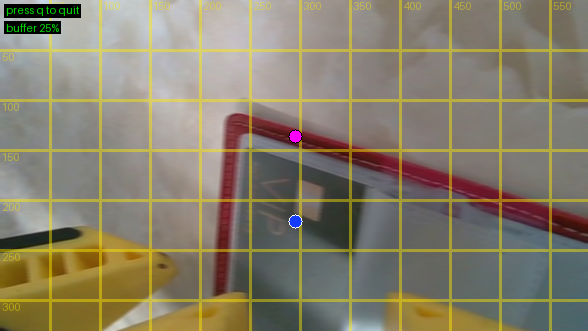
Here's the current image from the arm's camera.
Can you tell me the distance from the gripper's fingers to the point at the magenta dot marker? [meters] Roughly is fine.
0.05 m.

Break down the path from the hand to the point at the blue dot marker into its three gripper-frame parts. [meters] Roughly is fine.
Left: 0.01 m, up: 0.01 m, forward: 0.03 m.

